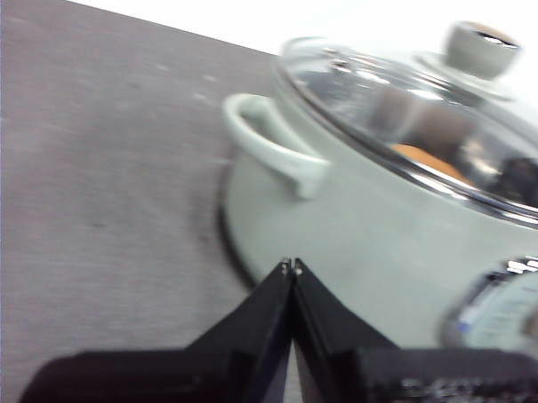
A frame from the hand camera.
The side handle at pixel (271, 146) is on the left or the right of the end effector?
left

